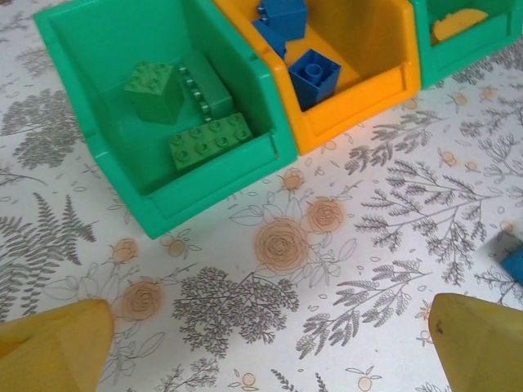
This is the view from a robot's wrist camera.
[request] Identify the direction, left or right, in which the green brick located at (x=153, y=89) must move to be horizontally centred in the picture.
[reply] Right.
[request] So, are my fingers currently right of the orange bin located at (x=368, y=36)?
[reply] No.
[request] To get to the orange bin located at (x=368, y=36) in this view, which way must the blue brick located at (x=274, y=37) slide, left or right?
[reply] Right.
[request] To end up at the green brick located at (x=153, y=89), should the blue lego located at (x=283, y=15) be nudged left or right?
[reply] Left.
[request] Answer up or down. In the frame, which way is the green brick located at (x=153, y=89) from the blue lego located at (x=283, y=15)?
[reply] Down.
